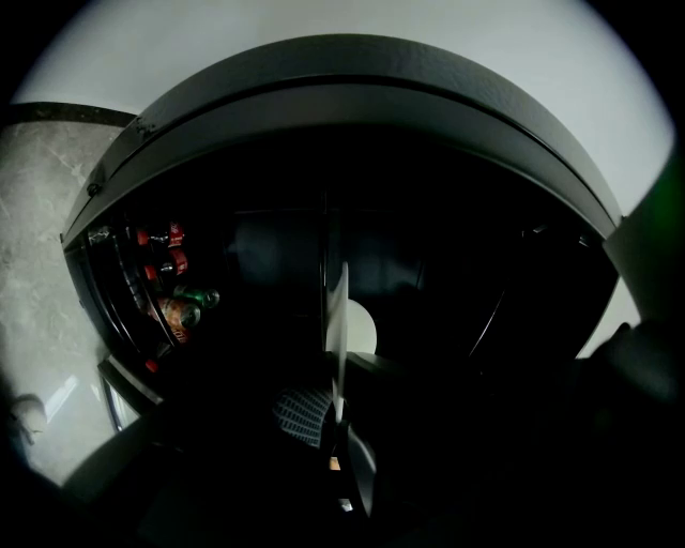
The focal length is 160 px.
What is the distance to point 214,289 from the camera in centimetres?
30.6

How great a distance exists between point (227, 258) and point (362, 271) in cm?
32.6

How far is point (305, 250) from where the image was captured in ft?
1.109

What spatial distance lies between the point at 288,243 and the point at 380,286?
226 mm

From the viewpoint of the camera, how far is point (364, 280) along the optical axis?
1.180ft

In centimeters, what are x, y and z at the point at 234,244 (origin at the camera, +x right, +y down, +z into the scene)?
(-25.1, -6.6, 33.4)

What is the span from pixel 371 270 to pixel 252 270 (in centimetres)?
28.2

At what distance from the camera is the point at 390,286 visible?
363mm

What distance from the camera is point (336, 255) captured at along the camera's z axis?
336 millimetres

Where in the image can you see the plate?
(360,328)

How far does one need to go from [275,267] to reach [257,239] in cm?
7.5

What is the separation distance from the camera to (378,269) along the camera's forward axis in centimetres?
34.8

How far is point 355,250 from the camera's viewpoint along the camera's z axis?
333 mm

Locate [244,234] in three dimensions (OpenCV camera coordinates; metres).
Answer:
(-0.221, -0.085, 0.327)

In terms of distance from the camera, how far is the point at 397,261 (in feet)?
1.116
